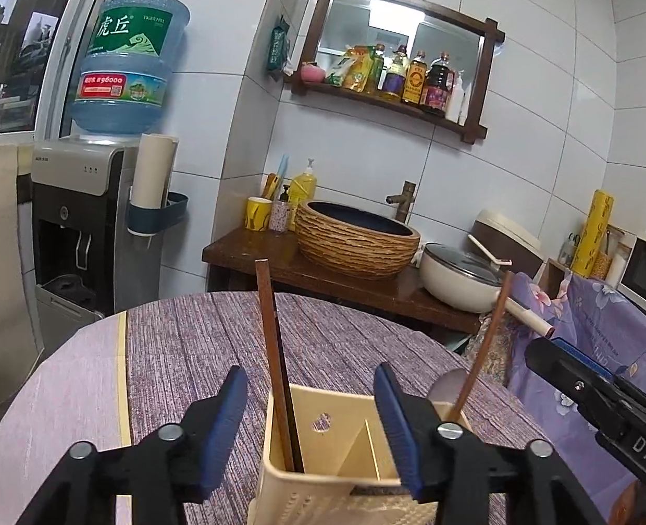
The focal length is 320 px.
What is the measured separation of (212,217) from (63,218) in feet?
1.35

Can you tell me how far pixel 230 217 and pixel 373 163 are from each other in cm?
55.6

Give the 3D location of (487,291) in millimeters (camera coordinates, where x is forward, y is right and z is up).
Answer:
(758, 432, -68)

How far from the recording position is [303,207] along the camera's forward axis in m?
0.89

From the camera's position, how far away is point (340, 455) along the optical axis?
0.21 m

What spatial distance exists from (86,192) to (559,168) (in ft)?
5.30

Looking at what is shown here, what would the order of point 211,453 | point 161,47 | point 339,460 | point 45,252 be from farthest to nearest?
point 45,252
point 161,47
point 339,460
point 211,453

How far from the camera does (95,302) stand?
66.7 cm

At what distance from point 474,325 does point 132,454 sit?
2.875 feet

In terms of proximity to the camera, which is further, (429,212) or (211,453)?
(429,212)

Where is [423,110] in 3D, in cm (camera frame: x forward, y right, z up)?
(97.4, 34.5, 52.6)

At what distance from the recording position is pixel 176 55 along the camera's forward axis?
0.70 metres

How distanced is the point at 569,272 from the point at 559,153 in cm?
50.5

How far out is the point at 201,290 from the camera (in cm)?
91.6

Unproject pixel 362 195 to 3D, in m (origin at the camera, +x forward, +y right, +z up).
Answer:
(1.172, 0.149, 0.252)

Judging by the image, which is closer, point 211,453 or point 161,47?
point 211,453

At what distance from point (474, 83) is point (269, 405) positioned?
1278 millimetres

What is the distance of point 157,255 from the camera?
0.86 meters

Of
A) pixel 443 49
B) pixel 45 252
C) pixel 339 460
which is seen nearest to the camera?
pixel 339 460

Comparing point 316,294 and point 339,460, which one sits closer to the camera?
point 339,460

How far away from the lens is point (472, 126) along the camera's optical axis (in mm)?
1002

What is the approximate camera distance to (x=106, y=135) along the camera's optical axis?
1.963 ft

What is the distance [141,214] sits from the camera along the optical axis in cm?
63.0
